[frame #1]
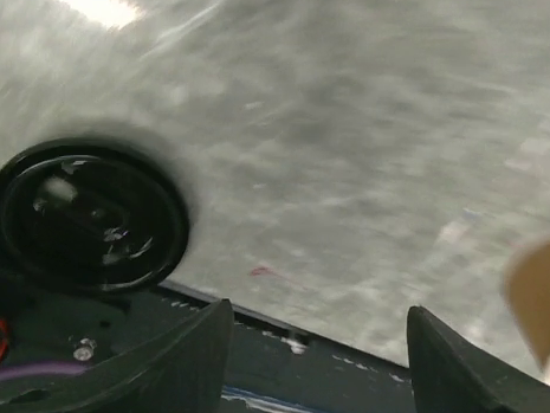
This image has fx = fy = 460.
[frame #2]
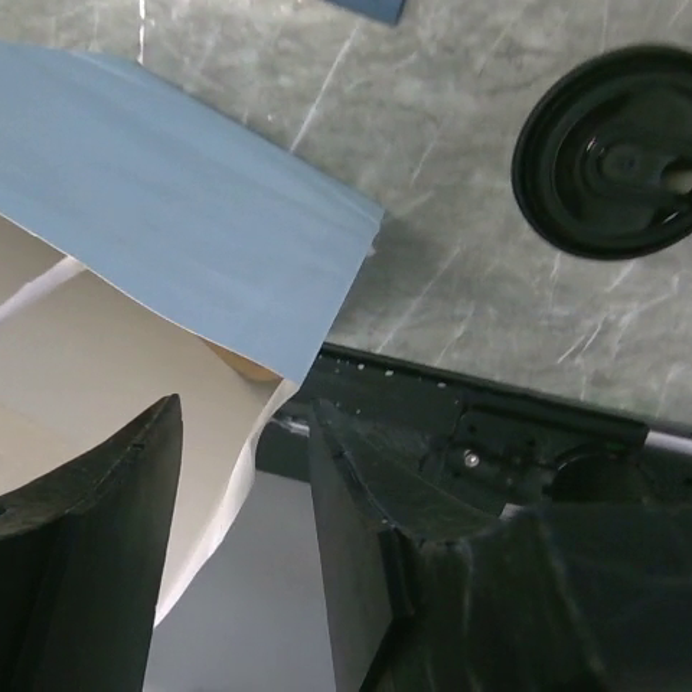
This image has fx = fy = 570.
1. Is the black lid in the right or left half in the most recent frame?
right
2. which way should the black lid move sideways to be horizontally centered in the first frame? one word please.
right
